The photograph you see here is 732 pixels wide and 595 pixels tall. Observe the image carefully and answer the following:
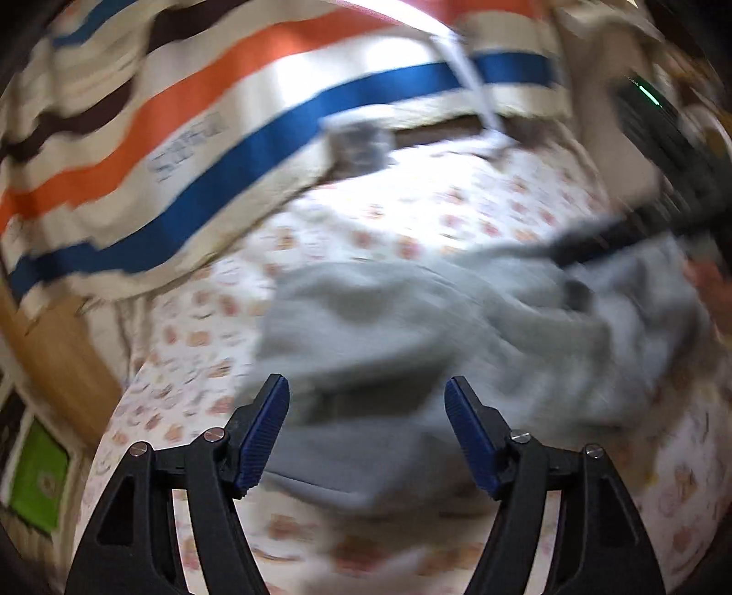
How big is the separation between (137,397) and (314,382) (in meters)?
0.35

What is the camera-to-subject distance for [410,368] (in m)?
0.17

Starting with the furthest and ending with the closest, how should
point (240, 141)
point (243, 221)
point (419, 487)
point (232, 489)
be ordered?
point (243, 221), point (240, 141), point (419, 487), point (232, 489)

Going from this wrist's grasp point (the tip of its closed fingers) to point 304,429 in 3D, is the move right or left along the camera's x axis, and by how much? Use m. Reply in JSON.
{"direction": "left", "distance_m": 0.040}

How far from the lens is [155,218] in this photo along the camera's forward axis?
28.5 cm

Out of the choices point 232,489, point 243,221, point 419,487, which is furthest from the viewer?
point 243,221

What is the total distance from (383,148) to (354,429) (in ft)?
1.32

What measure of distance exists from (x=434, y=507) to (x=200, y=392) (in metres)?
0.28

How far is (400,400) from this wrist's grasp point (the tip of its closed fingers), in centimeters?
4.9

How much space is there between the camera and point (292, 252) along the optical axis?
386 millimetres

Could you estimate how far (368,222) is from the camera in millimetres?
401

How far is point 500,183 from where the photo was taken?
413 mm

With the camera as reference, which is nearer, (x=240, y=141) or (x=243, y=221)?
(x=240, y=141)

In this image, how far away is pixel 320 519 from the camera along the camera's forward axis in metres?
0.14

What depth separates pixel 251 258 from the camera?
1.267 ft

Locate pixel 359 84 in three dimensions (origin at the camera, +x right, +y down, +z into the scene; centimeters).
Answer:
(-0.9, -37.3, 37.0)

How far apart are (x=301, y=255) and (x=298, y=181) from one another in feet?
0.37

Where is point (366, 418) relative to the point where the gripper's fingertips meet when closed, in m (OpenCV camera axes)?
(0.001, 0.037, 0.036)

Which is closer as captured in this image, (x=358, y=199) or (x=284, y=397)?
(x=284, y=397)

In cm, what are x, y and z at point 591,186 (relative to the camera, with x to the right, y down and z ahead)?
(49.6, -26.0, 42.3)

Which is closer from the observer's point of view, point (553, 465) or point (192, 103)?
point (553, 465)

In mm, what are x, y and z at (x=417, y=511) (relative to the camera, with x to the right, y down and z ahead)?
(33, 131, 140)

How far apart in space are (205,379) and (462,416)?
1.034 feet

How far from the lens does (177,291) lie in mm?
368

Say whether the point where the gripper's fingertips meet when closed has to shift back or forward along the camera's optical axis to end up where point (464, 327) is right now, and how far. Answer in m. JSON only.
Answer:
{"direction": "forward", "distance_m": 0.042}

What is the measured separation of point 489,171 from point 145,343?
657 mm

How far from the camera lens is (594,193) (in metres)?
0.42
